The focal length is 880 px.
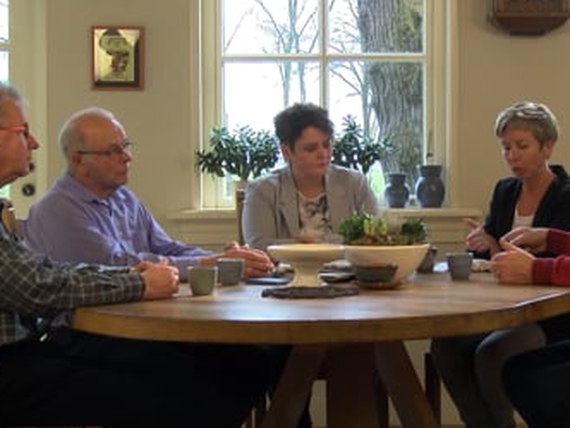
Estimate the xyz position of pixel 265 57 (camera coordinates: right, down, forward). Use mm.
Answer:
(-78, -626, 3555)

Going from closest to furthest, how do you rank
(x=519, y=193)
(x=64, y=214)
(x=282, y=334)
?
(x=282, y=334) < (x=64, y=214) < (x=519, y=193)

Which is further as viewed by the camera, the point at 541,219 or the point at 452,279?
the point at 541,219

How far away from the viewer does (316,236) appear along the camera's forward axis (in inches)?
105

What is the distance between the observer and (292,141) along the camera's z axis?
274 cm

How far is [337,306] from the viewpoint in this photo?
5.16 ft

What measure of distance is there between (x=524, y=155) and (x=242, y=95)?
140 cm

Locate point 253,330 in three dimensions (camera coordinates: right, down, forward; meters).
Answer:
(-0.05, 0.19, 1.43)

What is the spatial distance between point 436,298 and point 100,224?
3.32 ft

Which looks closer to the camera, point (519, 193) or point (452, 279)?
point (452, 279)

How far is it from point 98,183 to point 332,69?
1.46 m

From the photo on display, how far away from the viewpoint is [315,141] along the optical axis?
2.70 meters

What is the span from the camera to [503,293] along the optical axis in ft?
5.72

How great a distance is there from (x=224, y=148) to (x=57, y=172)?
0.67 meters

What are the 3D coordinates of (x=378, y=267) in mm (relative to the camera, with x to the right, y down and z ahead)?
(194, 110, 1823)

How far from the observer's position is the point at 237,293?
187 centimetres

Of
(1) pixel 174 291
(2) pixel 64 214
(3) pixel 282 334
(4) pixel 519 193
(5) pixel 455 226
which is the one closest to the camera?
(3) pixel 282 334

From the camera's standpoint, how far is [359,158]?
3.33 m

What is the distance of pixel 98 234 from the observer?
223 cm

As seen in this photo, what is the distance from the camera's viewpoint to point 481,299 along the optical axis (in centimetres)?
164

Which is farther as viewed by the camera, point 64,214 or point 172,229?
point 172,229

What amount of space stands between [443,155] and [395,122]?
0.24 meters

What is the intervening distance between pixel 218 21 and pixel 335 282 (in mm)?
1858
